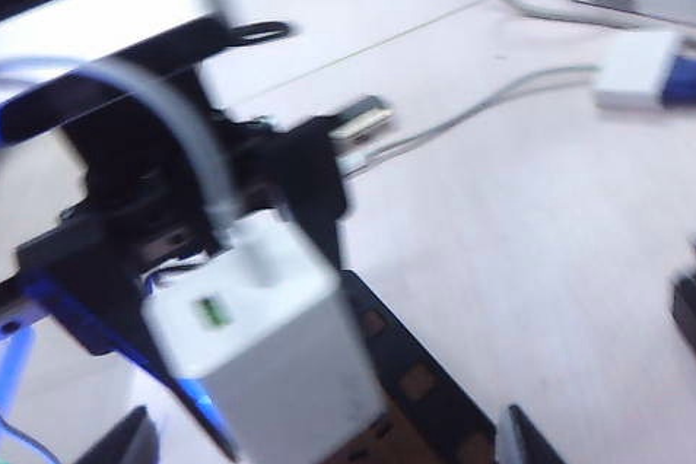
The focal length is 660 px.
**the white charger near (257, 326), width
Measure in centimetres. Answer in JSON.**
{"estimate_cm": 4.1}

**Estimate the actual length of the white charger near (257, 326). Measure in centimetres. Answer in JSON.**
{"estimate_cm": 6.8}

